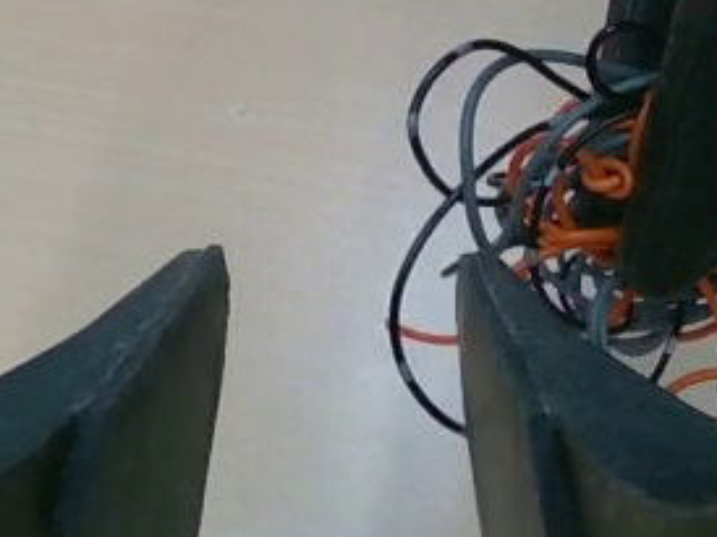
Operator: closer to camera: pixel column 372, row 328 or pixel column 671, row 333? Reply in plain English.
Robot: Looks like pixel column 671, row 333.
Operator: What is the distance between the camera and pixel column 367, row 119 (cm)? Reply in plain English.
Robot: 34 cm or so.
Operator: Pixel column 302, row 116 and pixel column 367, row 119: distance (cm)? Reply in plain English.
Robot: Roughly 2 cm in a straight line.
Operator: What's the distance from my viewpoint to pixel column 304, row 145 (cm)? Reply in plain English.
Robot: Depth: 34 cm.
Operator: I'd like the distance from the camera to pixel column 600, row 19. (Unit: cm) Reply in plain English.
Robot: It's 35 cm away.
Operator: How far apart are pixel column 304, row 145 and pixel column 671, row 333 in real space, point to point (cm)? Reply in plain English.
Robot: The distance is about 18 cm.
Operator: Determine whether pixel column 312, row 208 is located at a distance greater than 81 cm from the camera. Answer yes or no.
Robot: No.
